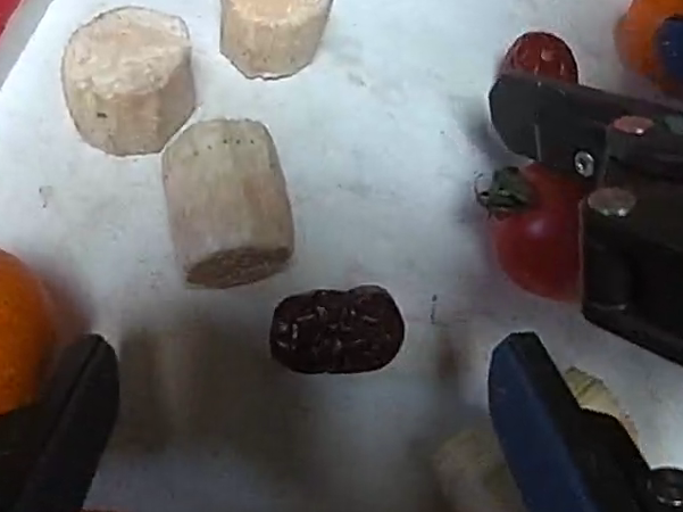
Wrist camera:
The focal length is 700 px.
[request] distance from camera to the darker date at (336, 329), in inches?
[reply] about 5.1 inches
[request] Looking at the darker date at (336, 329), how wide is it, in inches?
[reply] about 0.7 inches
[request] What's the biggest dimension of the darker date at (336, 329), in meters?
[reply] about 0.026 meters
